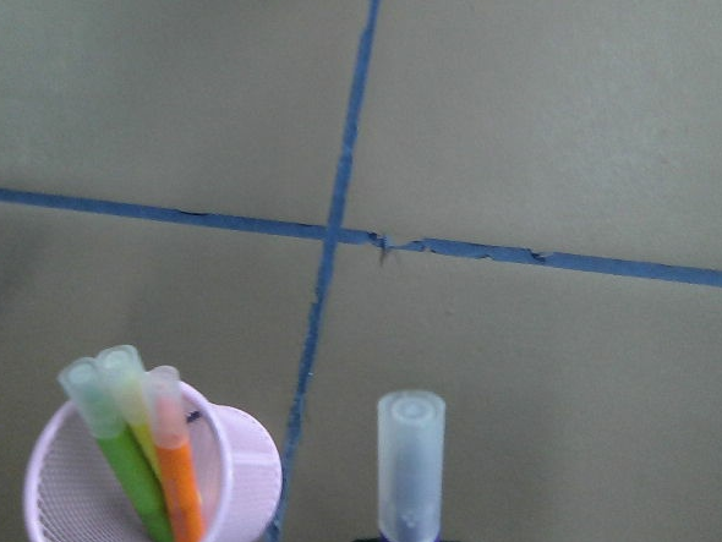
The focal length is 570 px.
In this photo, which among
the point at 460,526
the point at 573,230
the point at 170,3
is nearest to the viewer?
the point at 460,526

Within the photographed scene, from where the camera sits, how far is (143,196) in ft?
1.293

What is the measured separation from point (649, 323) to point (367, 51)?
0.870 ft

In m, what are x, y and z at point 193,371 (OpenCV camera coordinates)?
(-0.103, 0.062, 0.347)

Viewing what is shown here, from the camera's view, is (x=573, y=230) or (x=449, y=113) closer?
(x=573, y=230)

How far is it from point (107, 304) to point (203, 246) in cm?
7.3

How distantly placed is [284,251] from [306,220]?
0.025 m

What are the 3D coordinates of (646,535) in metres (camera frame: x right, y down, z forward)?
(0.147, 0.136, 0.291)

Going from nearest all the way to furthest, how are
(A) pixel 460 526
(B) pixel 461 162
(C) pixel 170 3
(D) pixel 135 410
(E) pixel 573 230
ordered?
1. (D) pixel 135 410
2. (A) pixel 460 526
3. (E) pixel 573 230
4. (B) pixel 461 162
5. (C) pixel 170 3

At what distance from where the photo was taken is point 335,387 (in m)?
0.335

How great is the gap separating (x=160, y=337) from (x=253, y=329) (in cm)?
6.0

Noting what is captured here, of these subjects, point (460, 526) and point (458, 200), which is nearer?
point (460, 526)

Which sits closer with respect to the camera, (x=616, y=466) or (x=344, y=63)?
(x=616, y=466)

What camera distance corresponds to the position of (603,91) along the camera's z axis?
382mm

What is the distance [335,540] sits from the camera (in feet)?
1.005

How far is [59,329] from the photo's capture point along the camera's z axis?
36.7cm

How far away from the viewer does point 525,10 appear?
16.21 inches

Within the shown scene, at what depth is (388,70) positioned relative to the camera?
1.337 feet

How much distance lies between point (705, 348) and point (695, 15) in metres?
0.238

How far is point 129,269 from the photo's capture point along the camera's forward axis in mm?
376

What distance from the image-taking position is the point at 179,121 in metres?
0.413

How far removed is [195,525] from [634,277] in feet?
0.906

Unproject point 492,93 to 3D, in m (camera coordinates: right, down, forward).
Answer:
(0.091, -0.123, 0.391)
